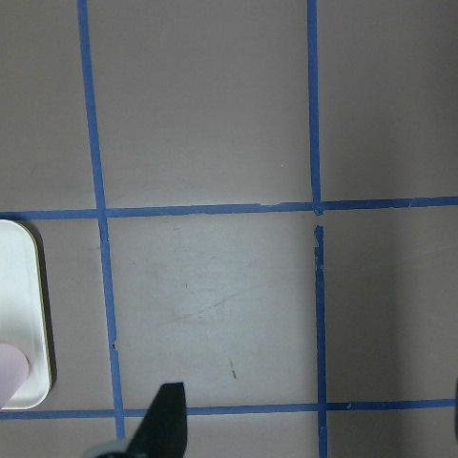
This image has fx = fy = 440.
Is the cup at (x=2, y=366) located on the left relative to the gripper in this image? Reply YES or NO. YES
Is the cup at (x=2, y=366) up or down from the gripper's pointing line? down
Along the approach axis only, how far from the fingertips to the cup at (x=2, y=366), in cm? 29.0 centimetres
